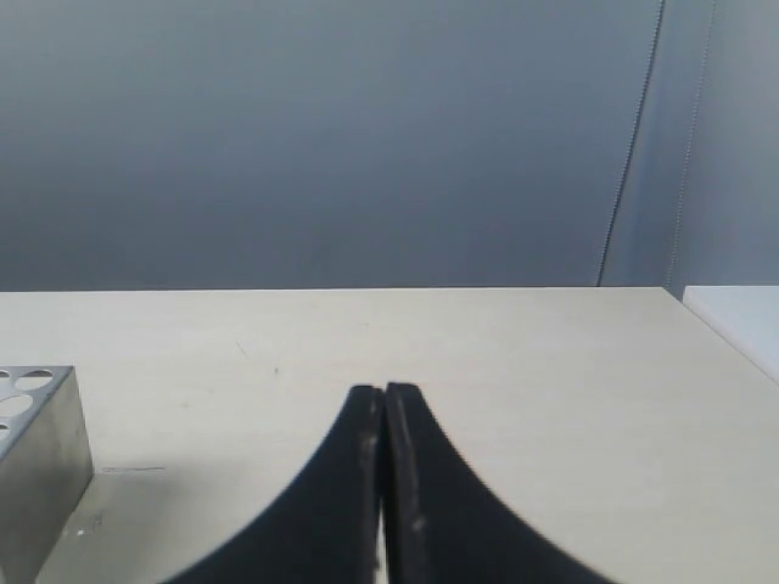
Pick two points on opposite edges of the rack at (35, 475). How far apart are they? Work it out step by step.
Physical size ≈ 11.2 cm
Edge pixels: (46, 366), (46, 559)
Size in the image = 559 - 366 = 193 px
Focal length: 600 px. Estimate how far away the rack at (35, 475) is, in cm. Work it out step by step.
Depth = focal length * physical size / size in the image = 600 * 11.2 / 193 = 34.8 cm
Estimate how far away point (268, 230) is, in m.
0.873
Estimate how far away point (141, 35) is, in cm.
76.4
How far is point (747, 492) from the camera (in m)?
0.407
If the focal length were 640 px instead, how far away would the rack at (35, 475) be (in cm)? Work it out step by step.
Depth = focal length * physical size / size in the image = 640 * 11.2 / 193 = 37.1 cm
